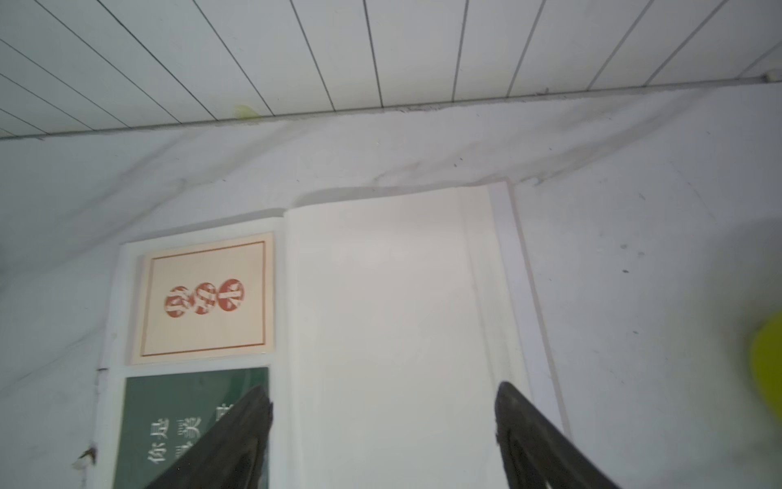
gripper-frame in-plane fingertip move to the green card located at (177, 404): left by 184 mm, down by 143 mm
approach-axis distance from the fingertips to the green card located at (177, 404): 96 mm
